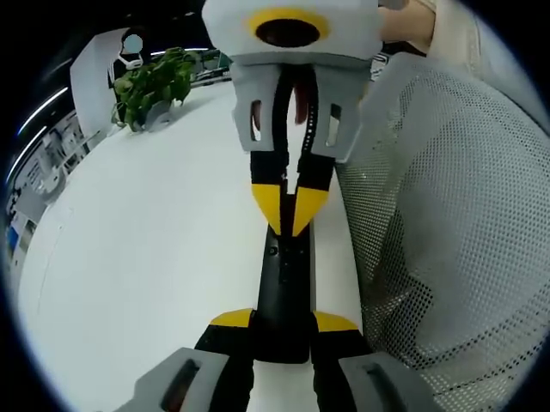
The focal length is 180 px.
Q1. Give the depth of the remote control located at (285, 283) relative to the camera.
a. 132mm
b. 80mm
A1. a

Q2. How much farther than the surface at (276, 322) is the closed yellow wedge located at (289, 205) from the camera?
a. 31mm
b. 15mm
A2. a

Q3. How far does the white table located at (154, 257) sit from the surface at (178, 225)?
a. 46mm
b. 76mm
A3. a

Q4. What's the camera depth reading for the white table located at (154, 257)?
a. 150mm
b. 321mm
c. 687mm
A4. a

